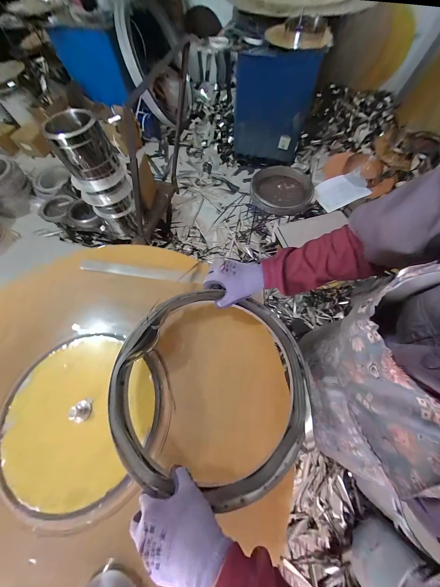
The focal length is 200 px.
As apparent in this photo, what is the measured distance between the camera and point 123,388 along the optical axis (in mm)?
369

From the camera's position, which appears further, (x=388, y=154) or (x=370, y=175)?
(x=388, y=154)

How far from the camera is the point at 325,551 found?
0.823m

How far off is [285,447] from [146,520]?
212mm

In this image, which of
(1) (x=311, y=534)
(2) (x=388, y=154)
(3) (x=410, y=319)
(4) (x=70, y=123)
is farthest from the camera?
(2) (x=388, y=154)

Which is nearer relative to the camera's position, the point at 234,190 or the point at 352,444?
the point at 352,444

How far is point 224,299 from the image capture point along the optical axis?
1.308ft

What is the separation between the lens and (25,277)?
561 mm

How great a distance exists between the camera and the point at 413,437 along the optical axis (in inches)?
7.90

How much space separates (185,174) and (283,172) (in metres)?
1.097

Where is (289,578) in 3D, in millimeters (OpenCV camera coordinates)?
(277, 1132, 781)

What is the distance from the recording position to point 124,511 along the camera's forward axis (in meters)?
0.345

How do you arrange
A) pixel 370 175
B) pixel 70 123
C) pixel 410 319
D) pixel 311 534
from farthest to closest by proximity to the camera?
pixel 370 175 → pixel 70 123 → pixel 311 534 → pixel 410 319

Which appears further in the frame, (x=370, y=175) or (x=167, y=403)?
(x=370, y=175)

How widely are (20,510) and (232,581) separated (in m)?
0.393

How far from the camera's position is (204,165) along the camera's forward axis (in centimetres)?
197.0

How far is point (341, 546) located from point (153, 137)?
321.2cm

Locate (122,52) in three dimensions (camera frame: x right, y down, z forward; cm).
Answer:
(-79.4, -195.3, 159.0)

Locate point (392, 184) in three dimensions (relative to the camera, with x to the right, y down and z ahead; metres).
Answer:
(1.013, -0.642, 1.155)

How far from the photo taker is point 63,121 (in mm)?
940

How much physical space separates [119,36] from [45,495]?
260.7cm

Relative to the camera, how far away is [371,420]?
0.255 meters

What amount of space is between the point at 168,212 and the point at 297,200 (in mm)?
1028
